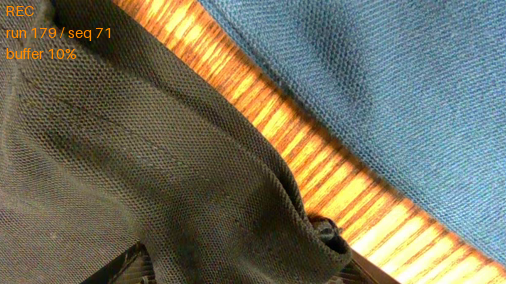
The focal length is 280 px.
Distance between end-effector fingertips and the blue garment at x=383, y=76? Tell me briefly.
Around 7.0 centimetres to the blue garment at x=383, y=76.
